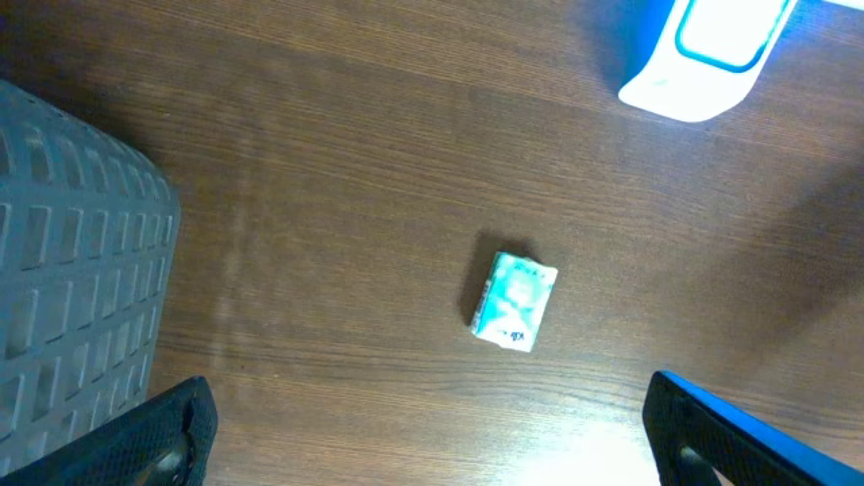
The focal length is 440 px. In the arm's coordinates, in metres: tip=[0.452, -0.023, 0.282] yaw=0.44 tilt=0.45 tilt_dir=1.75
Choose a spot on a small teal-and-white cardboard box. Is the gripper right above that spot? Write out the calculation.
Small teal-and-white cardboard box: at (508, 316)
Going straight down, the gripper lands at: (392, 276)
Offset right in the picture ≈ 0.096 m
Offset up in the picture ≈ -0.032 m
Picture right, in the arm's axes = (cos(yaw), sin(yaw)) = (cos(0.44), sin(0.44)) = (0.905, 0.426)
Picture up, in the arm's axes = (-sin(yaw), cos(yaw)) = (-0.426, 0.905)
Move = offset right · picture right + offset up · picture up = 0.096 · (0.905, 0.426) + (-0.032) · (-0.426, 0.905) = (0.101, 0.012) m
New position = tip + move = (0.452, -0.023) + (0.101, 0.012) = (0.553, -0.011) m
Length of the move = √(0.101² + 0.012²) = 0.102 m
Lined up (within 0.02 m)? 0.102 ≥ 0.02, so no
